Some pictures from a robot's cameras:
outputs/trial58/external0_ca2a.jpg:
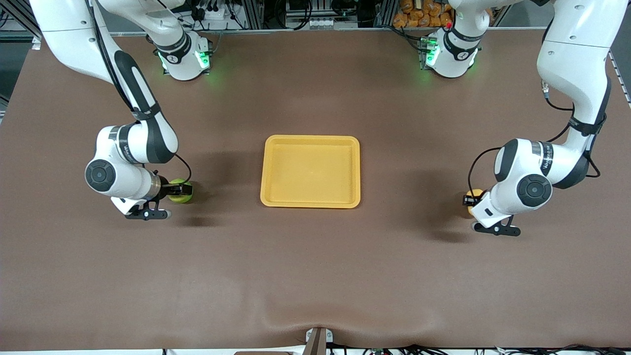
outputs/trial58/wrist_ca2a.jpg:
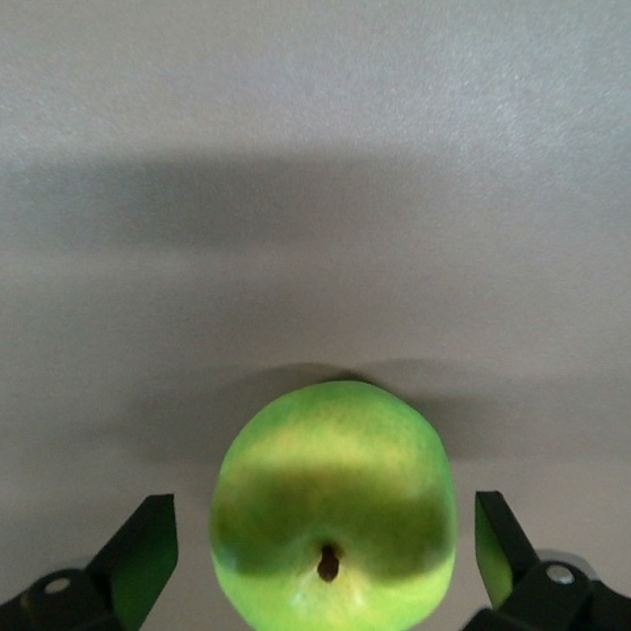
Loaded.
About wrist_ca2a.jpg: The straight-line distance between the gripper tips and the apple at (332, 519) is one inch.
